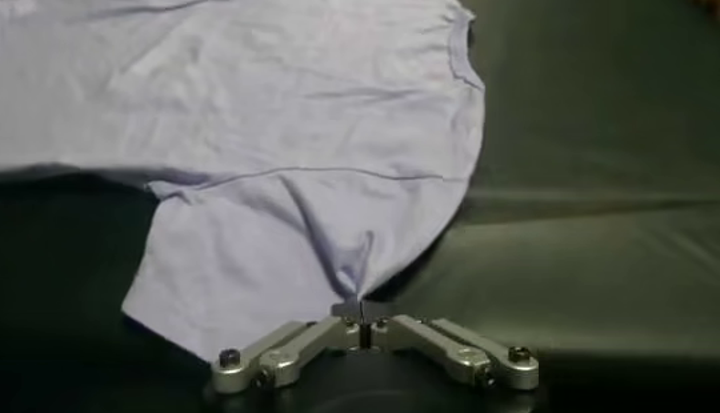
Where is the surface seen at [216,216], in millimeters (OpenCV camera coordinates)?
(-89, 6, 268)

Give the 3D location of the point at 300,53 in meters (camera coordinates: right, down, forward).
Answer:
(-0.055, -0.141, 0.404)

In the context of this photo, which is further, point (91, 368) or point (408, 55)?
point (408, 55)

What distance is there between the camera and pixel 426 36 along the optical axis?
431 mm

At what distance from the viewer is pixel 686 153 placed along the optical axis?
0.319 meters

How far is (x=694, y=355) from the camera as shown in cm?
22.2

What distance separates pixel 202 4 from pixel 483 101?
34.4cm

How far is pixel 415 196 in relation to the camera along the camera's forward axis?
28.0 cm

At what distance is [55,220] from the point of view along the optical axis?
28.5 cm

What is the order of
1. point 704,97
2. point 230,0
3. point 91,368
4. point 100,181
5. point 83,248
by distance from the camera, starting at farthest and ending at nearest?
point 230,0 > point 704,97 > point 100,181 > point 83,248 > point 91,368

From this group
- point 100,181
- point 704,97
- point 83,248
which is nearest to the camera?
point 83,248

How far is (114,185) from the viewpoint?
0.304 m

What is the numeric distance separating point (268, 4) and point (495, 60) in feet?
0.840

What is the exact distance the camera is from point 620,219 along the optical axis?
279 mm

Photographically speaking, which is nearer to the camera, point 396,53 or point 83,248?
point 83,248

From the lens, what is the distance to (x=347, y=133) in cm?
31.4

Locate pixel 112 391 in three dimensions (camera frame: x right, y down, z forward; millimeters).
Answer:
(-124, 93, 213)

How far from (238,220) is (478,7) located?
0.373 meters

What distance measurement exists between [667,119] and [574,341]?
221 mm

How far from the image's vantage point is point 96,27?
1.516ft

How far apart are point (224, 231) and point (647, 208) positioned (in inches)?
10.44

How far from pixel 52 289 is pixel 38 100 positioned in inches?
8.22

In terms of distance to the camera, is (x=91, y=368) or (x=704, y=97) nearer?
(x=91, y=368)
